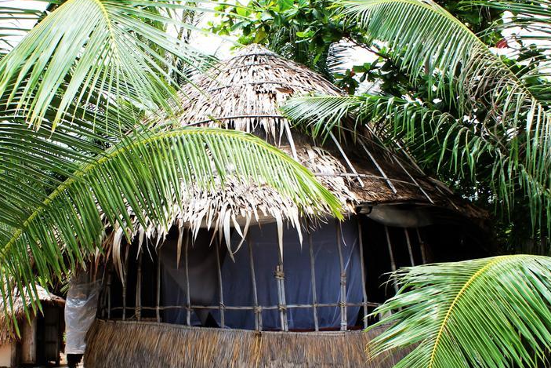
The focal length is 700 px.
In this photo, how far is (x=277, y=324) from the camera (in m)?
6.21

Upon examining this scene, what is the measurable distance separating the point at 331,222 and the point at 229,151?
2987 mm

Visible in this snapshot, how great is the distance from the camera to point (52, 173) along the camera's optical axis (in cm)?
381

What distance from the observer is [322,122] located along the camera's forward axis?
6681 mm

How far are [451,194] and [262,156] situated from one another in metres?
4.05

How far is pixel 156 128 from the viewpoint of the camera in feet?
13.1

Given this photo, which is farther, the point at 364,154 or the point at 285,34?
the point at 285,34

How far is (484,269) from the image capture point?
393 centimetres

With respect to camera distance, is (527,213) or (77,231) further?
(527,213)

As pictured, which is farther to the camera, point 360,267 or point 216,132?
point 360,267

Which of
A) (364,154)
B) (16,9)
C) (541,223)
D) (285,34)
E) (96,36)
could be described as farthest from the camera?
(285,34)

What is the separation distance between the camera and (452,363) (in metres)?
3.65

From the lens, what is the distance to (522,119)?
5.82m

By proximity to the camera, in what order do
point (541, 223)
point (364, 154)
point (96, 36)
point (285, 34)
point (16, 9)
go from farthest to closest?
1. point (285, 34)
2. point (364, 154)
3. point (541, 223)
4. point (16, 9)
5. point (96, 36)

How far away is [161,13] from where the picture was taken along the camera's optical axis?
360 cm

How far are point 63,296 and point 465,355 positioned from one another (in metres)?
10.6

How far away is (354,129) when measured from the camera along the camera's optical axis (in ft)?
22.6

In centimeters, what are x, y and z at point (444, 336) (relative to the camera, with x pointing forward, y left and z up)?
(366, -87, -79)

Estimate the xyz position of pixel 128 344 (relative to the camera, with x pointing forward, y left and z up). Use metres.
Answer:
(6.17, 1.33, -1.45)

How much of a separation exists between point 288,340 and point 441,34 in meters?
2.77

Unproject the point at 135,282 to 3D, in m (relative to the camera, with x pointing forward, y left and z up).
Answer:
(6.97, 1.41, -1.00)

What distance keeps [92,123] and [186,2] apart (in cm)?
95

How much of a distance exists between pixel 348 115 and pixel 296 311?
6.73 ft
